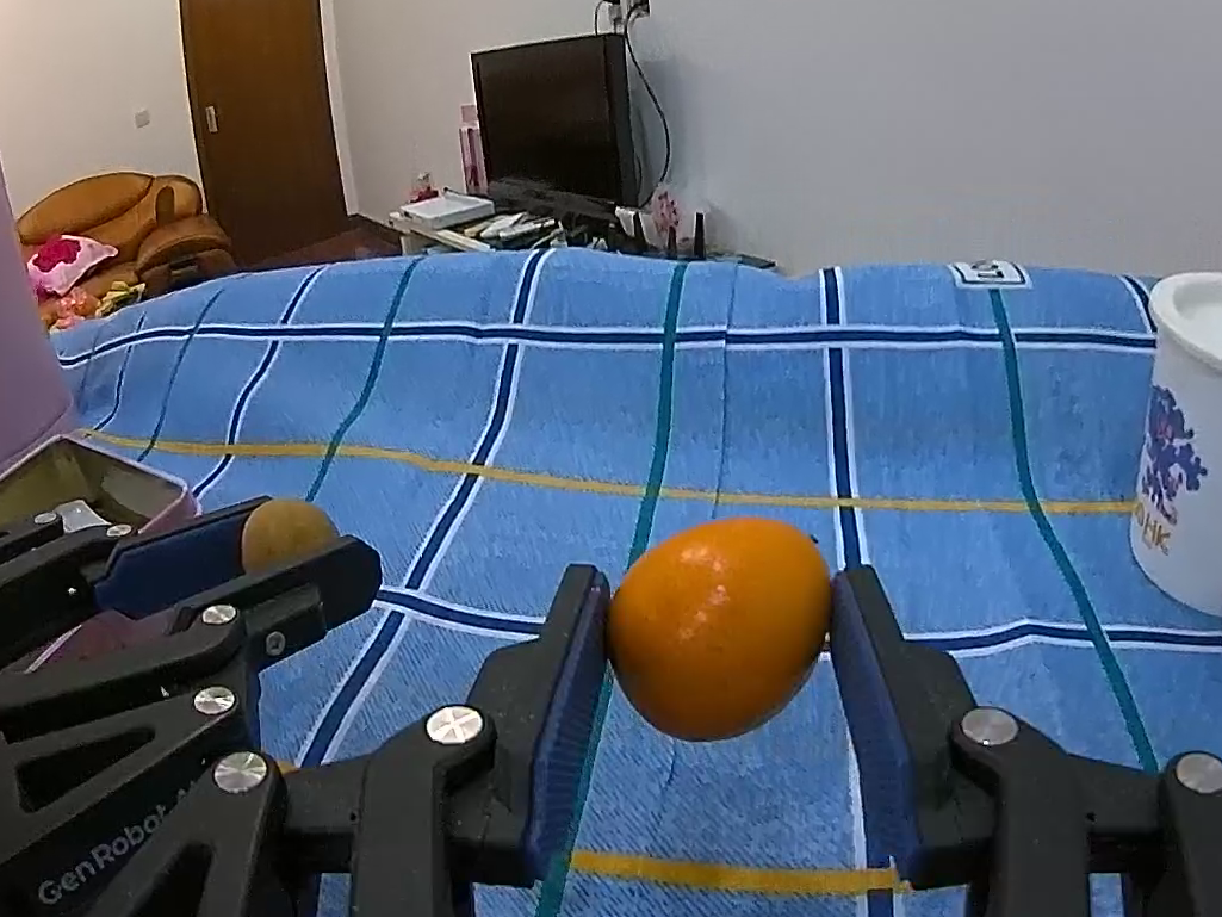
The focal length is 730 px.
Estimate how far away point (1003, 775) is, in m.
0.07
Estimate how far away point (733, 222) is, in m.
1.69
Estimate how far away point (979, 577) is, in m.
0.23
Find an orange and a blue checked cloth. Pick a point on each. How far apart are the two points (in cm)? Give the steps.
Orange: at (721, 617), depth: about 10.6 cm
Blue checked cloth: at (497, 417), depth: about 32.7 cm
Gap across the image: about 10.4 cm
Depth gap = 32.7 - 10.6 = 22.1 cm
Distance = sqrt(gap across the image^2 + depth gap^2) = sqrt(10.4^2 + 22.1^2) = 24.4 cm
